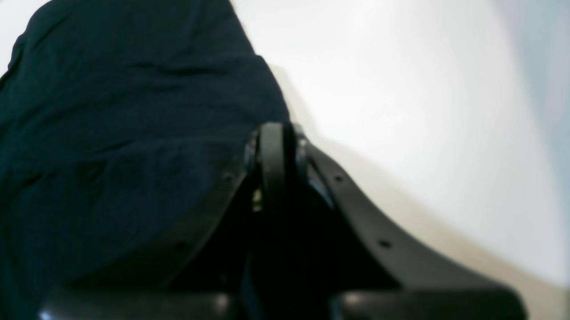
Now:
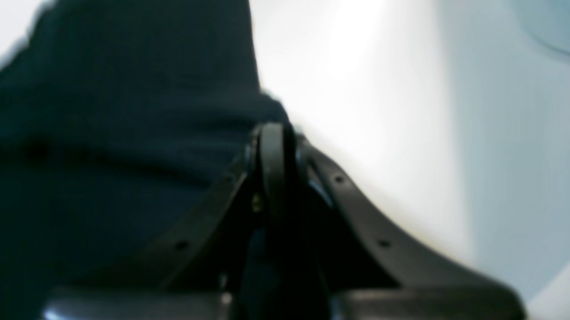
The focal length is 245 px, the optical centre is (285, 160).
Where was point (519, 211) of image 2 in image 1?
out of view
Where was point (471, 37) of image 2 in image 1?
out of view
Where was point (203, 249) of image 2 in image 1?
on the gripper
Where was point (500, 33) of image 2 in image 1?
out of view
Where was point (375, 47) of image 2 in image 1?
out of view
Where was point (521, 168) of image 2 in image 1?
out of view
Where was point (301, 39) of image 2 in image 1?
out of view
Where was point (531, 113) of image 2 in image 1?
out of view
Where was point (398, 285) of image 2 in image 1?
on the gripper
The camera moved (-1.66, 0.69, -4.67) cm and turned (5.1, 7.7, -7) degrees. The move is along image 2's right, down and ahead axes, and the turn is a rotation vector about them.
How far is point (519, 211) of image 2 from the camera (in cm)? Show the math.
Same point in image 1: out of view, so can't triangulate
Depth by eye ≈ 14.7 cm
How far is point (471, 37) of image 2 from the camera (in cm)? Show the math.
Same point in image 1: out of view, so can't triangulate
Depth by eye ≈ 19.4 cm
